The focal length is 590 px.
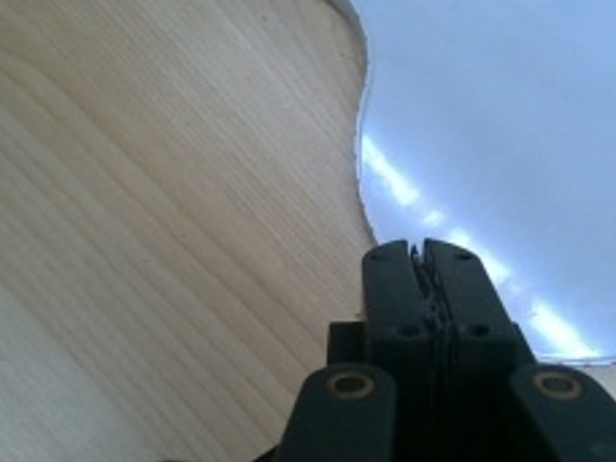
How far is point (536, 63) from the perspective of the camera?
0.233m

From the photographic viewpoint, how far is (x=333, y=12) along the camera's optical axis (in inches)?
10.32

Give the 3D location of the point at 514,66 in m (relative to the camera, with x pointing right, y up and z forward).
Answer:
(0.084, 0.067, 0.234)

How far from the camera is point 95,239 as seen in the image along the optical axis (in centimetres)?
25.7

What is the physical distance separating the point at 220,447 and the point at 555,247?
152 mm

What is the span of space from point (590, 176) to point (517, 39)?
0.064 meters

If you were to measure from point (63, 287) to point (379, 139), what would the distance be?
0.145 metres

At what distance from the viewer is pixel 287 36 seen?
0.263 m

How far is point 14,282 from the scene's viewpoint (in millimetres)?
259

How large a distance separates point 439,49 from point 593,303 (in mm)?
118

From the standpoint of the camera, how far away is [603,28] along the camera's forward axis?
23.2 cm

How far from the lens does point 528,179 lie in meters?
0.223

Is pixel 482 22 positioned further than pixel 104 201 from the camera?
No

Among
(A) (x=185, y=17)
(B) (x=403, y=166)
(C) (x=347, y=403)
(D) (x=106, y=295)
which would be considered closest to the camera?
(C) (x=347, y=403)

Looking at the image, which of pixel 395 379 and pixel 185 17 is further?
pixel 185 17

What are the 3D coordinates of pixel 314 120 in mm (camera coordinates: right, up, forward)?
(4, 47, 253)

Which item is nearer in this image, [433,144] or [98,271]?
[433,144]

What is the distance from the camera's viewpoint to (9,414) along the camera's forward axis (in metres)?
0.248

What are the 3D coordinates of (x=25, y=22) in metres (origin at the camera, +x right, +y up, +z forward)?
(-0.126, 0.094, 0.282)

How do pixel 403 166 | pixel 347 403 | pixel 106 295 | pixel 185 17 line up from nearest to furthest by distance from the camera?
pixel 347 403 < pixel 403 166 < pixel 106 295 < pixel 185 17

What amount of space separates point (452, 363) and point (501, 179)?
16.0cm

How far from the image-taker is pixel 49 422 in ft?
0.802
